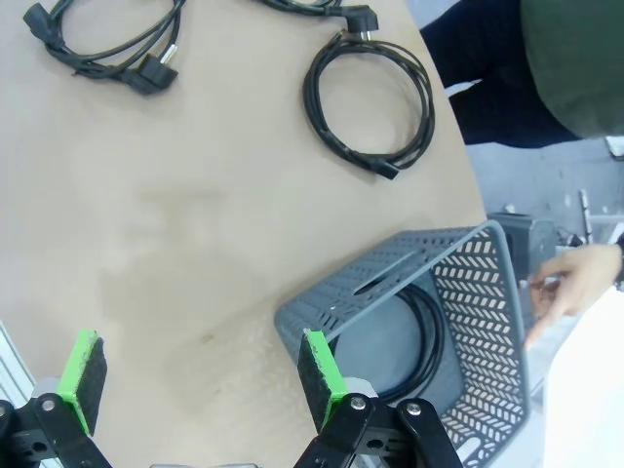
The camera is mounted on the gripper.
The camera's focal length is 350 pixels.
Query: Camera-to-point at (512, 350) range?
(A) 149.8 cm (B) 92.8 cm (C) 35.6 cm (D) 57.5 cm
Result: C
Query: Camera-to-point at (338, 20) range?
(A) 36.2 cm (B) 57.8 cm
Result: A
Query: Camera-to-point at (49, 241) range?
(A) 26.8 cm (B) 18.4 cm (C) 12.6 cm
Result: A
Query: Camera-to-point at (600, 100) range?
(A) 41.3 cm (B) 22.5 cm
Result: A
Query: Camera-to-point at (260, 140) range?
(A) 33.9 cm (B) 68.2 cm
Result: A
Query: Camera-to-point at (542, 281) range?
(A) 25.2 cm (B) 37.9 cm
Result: B
